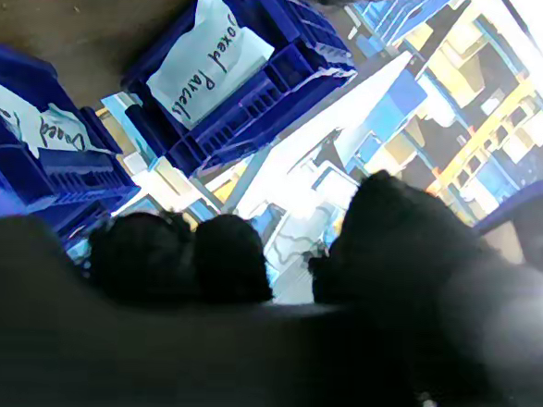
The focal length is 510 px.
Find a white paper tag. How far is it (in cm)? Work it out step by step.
Location: (220, 51)
Edge pixels: (155, 99), (236, 22)
Apparent size = sqrt((236 - 155)^2 + (99 - 22)^2) = 112 px
Physical size ≈ 12.3 cm
Depth = focal length * physical size / apparent size = 510 * 12.3 / 112 = 56.0 cm
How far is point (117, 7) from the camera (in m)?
0.456
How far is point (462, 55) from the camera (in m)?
1.097
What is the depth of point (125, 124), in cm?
61.8
